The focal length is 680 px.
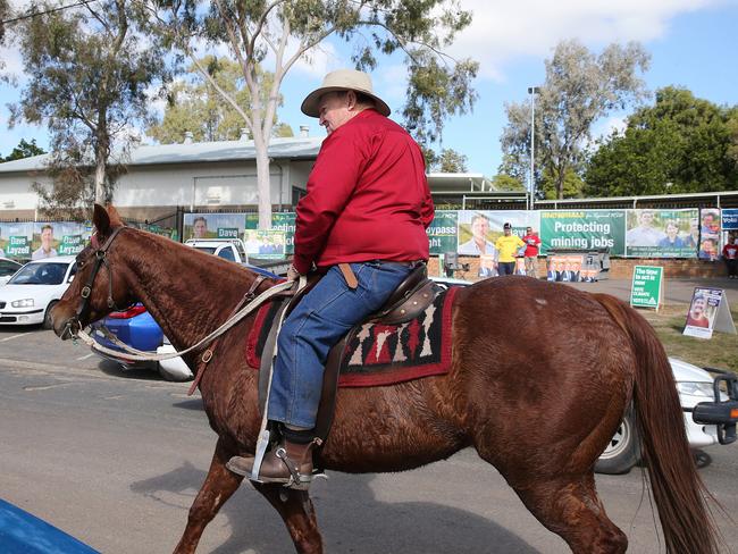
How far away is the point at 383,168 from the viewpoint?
3176mm

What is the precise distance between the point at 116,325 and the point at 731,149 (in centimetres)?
4273

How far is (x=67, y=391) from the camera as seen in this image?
31.2 ft

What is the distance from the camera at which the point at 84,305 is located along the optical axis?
3848 millimetres

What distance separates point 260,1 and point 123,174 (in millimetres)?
13223

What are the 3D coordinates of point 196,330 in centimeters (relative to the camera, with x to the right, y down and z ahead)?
(-94, 29, 370)

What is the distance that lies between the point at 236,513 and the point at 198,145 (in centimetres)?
3960

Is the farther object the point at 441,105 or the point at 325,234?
the point at 441,105

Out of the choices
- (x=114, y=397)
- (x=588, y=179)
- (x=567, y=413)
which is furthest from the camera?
(x=588, y=179)

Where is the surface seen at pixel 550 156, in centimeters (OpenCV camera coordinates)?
(1481, -989, 5550)

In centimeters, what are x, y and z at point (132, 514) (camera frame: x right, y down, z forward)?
(-165, 166, 473)

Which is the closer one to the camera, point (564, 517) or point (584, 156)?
point (564, 517)

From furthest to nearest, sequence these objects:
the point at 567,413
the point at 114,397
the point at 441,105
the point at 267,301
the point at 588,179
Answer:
the point at 588,179 > the point at 441,105 > the point at 114,397 > the point at 267,301 > the point at 567,413

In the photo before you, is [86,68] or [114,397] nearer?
[114,397]

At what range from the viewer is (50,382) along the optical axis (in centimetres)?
1030

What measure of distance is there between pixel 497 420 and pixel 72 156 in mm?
30650

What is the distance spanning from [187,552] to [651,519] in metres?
3.26

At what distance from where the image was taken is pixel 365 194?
10.4 ft

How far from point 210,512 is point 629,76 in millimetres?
54640

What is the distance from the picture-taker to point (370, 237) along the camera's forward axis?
3.18 m

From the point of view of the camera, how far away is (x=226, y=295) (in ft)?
12.2

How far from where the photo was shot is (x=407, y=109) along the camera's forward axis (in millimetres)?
26500

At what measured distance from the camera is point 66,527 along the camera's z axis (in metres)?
4.44
